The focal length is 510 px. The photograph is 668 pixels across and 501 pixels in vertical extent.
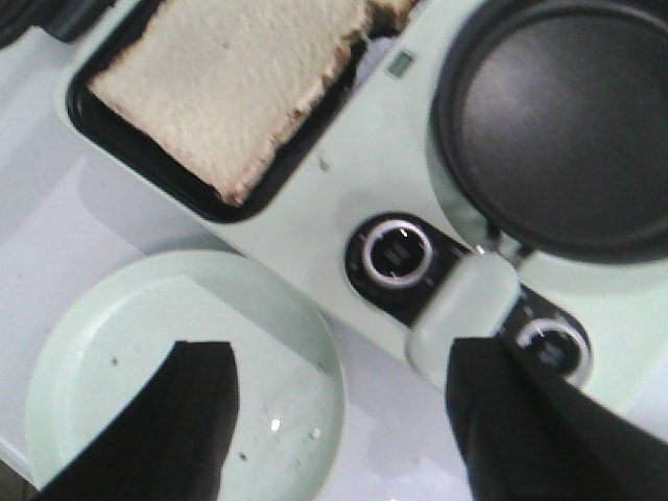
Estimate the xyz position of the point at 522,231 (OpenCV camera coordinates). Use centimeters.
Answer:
(8.9, -0.4, 24.9)

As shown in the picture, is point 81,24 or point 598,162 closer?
point 598,162

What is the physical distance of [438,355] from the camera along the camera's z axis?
0.212 meters

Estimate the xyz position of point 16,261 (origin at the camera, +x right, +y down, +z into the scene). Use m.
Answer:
(-0.205, 0.014, 0.329)

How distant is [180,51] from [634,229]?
9.88 inches

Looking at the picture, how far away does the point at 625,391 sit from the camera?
0.245 metres

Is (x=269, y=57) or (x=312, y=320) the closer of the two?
(x=269, y=57)

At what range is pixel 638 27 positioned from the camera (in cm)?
27.9

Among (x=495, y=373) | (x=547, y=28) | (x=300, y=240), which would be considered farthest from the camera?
(x=547, y=28)

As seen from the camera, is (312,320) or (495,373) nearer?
(495,373)

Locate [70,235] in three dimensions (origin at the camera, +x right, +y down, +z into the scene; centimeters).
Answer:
(-17.2, -0.3, 33.0)

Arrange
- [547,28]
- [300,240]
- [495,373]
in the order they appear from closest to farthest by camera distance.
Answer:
[495,373], [300,240], [547,28]

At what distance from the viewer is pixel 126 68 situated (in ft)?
0.926

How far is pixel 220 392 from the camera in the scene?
9.4cm

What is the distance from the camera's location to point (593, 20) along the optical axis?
28.3 centimetres

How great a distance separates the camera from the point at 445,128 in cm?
26.0

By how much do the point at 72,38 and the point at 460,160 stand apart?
0.229 meters

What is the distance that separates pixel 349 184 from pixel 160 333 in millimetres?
150

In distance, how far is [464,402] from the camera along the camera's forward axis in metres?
0.095

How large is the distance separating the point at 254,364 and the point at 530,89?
0.724 ft

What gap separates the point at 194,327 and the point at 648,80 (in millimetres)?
290

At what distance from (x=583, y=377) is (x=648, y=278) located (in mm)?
62

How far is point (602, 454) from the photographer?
6.7 cm
